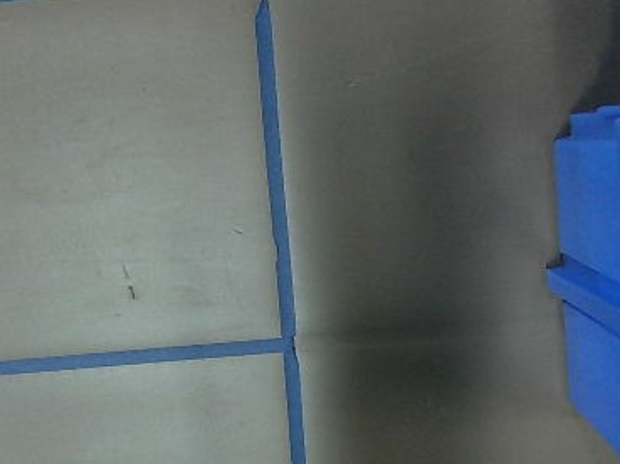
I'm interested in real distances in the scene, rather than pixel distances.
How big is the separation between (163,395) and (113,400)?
0.114 ft

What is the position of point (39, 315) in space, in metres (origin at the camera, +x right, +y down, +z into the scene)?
(-0.180, 0.055, 0.507)

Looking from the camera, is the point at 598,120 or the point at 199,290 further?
the point at 199,290

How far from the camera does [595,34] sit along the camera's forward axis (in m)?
0.484

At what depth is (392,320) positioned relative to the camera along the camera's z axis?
20.04 inches

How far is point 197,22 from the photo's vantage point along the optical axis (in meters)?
0.482

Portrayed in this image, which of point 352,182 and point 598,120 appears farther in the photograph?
point 352,182

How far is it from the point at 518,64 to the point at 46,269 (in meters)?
0.325

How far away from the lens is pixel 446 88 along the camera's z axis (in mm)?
488

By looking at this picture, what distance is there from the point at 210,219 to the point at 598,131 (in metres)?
0.234

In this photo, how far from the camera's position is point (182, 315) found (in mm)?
508

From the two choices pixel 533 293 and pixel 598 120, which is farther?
pixel 533 293

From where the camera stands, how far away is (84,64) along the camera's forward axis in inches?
19.09

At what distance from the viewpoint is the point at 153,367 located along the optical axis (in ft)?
1.683

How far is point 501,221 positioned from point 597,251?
0.253 ft

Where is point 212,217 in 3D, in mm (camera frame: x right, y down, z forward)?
(-63, -9, 499)

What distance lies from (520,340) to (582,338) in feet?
0.156

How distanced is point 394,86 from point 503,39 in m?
0.070

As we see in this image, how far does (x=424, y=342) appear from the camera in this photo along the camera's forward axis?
1.677ft

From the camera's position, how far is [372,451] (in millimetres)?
522

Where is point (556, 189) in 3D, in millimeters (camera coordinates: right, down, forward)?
(154, -26, 495)
